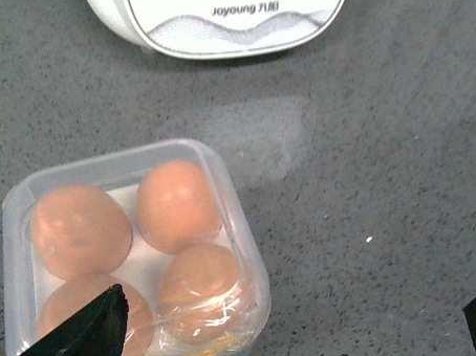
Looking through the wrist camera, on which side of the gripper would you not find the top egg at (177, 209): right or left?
Right

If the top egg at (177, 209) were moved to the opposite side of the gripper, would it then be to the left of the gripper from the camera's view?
No

